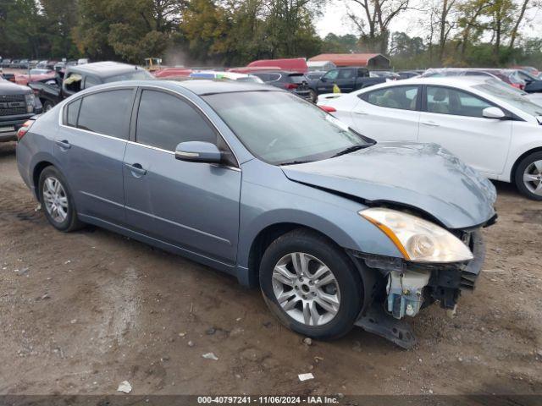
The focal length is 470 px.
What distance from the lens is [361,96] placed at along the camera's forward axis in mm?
7777

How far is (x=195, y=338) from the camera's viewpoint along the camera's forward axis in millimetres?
3176

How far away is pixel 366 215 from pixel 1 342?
2552mm

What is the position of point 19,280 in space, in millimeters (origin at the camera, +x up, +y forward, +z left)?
(-667, 4027, 2167)

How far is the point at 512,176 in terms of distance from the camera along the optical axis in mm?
6344

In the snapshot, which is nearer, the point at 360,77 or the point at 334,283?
the point at 334,283

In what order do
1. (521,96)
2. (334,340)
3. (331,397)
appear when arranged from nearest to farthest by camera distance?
(331,397)
(334,340)
(521,96)

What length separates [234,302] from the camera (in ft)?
12.0

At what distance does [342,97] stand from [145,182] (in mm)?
5108

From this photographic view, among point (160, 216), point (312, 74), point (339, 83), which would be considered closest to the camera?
point (160, 216)

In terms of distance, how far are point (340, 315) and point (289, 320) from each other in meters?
0.42

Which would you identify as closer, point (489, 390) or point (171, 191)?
point (489, 390)

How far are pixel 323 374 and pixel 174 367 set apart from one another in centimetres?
91

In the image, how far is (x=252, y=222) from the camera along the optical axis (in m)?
3.17

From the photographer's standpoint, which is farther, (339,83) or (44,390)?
(339,83)

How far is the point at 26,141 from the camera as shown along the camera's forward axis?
5.05 metres

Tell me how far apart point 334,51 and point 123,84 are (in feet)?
202

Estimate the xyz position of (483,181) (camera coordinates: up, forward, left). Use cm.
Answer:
(16, 350, -159)

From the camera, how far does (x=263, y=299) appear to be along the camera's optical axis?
12.1ft

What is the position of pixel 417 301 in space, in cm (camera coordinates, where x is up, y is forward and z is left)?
(-58, 275, -86)

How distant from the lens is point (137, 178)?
3865 millimetres

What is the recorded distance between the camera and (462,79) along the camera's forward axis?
709cm

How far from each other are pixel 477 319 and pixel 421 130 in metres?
4.08
